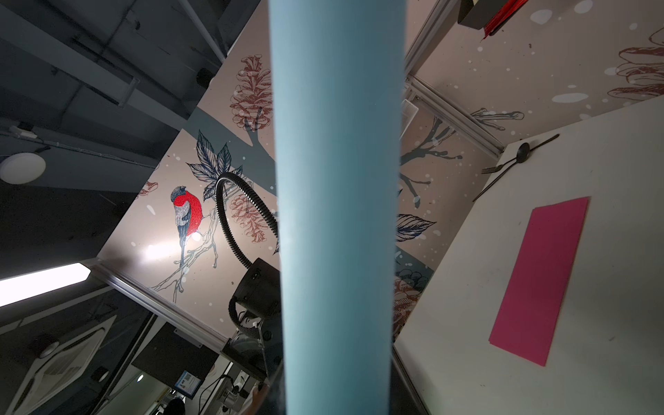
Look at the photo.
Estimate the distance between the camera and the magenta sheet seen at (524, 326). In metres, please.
0.412 meters
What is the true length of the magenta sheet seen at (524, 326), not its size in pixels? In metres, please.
0.296 meters
